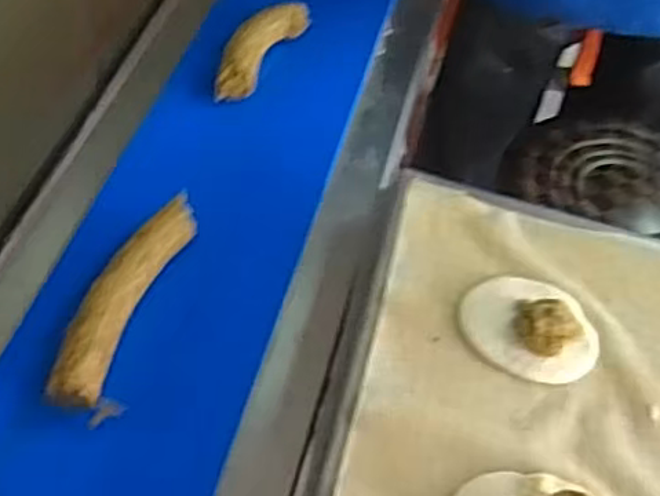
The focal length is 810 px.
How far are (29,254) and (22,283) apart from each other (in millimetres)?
35

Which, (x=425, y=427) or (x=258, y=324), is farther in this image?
(x=258, y=324)

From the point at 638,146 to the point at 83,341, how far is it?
0.827 meters

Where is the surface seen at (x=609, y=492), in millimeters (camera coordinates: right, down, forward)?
(185, 161, 576)

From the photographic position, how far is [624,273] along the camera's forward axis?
0.690m

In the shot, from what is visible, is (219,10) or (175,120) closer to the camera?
(175,120)

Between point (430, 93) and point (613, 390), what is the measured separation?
77.2 cm

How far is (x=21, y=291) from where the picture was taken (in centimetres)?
69.2

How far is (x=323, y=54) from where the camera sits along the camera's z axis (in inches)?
35.52

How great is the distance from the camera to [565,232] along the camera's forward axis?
2.304ft

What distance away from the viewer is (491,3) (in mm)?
1101

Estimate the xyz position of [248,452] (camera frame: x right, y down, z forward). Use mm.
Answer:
(-61, 150, 611)

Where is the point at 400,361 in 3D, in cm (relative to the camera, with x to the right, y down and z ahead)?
(5.0, 8.2, 60.8)

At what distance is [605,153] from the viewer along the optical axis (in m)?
1.121

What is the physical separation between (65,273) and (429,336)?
30.3 centimetres

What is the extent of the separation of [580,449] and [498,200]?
0.219 meters

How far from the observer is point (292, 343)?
26.47 inches

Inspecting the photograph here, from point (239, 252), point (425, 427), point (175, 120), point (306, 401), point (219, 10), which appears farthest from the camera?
point (219, 10)

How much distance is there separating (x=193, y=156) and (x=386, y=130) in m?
0.201

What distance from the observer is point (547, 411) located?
60.2 centimetres

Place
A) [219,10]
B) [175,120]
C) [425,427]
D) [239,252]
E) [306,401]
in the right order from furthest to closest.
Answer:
1. [219,10]
2. [175,120]
3. [239,252]
4. [306,401]
5. [425,427]

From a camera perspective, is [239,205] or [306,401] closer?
[306,401]

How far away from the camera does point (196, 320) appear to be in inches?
26.29
